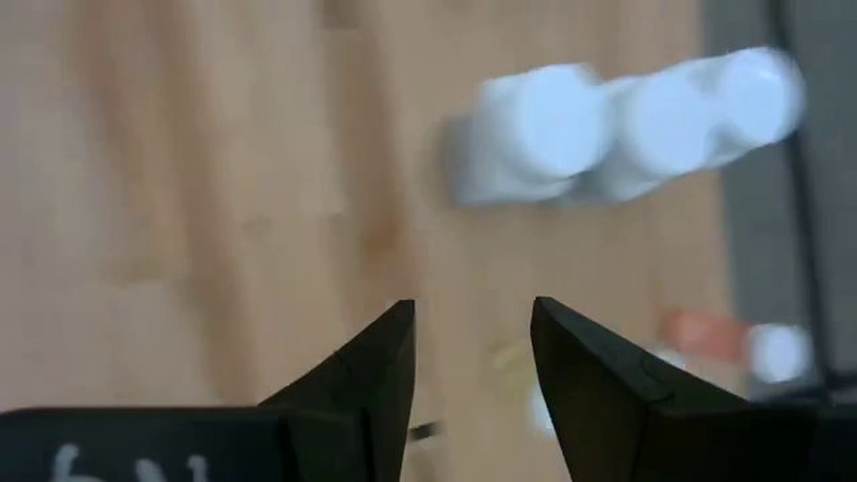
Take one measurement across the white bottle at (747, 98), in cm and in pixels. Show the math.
True size: about 3.7 cm
Opposite edges: (732, 53), (763, 145)
Apparent size = sqrt((763 - 732)^2 + (145 - 53)^2) = 97 px
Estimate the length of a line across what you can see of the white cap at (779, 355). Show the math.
True size: about 2.6 cm
Opposite edges: (779, 326), (779, 382)
Apparent size = 382 - 326 = 56 px
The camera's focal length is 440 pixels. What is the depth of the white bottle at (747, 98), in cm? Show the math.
Distance = focal length * true size / apparent size = 440 * 3.7 / 97 = 16.8 cm
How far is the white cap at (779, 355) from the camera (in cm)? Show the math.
Distance = focal length * true size / apparent size = 440 * 2.6 / 56 = 20.4 cm
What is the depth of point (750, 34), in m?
1.374
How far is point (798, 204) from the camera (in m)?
1.468
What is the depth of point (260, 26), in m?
0.336
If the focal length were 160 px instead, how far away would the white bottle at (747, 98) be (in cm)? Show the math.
Distance = focal length * true size / apparent size = 160 * 3.7 / 97 = 6.1 cm
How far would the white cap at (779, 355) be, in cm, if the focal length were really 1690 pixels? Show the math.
Distance = focal length * true size / apparent size = 1690 * 2.6 / 56 = 78.5 cm
